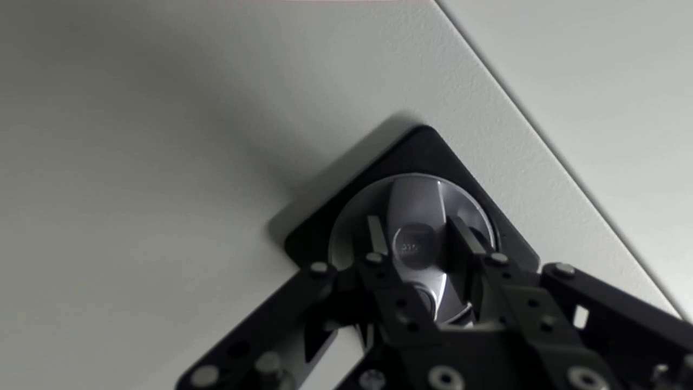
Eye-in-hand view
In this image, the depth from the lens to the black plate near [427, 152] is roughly 17.5 cm.
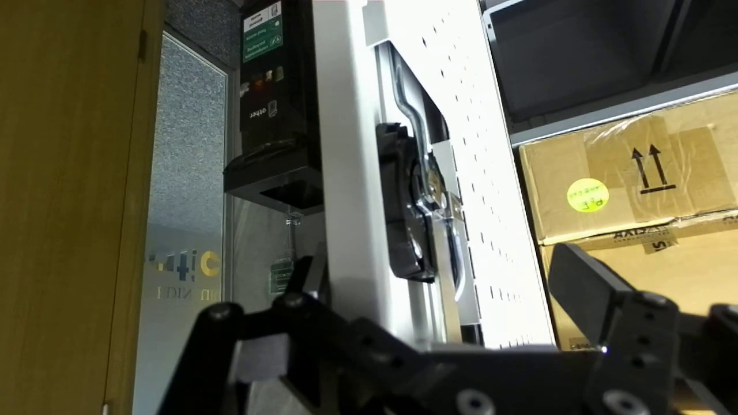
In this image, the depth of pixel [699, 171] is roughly 64.8 cm.
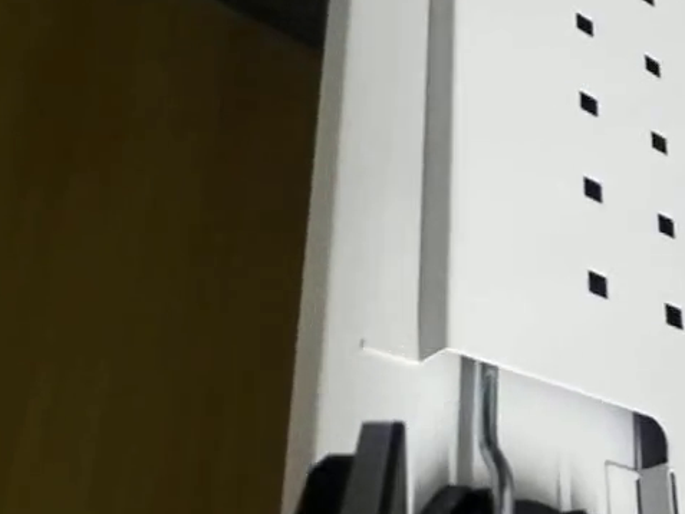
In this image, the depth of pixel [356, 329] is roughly 26.5 cm.
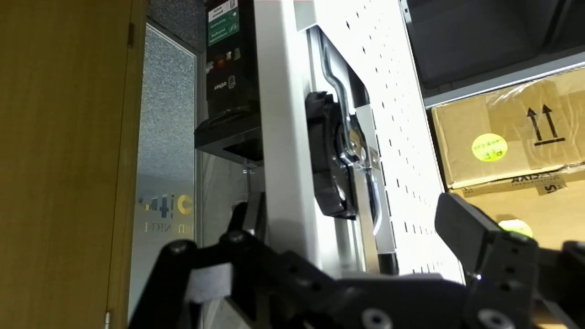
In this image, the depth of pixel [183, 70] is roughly 154.8 cm.
